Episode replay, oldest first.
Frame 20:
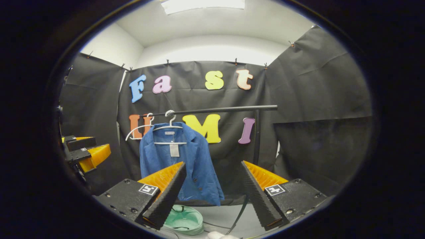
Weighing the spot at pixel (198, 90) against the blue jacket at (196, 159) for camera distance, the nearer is the blue jacket at (196, 159).
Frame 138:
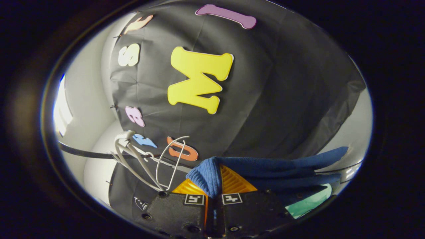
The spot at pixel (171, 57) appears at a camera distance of 39.3 cm.
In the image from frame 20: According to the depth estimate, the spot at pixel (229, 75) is 103.1 cm from the camera.
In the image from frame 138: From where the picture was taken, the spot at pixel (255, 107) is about 50.4 cm away.
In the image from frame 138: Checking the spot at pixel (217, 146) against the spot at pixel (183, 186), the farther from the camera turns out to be the spot at pixel (217, 146).
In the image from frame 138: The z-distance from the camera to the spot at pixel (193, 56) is 37.8 cm.
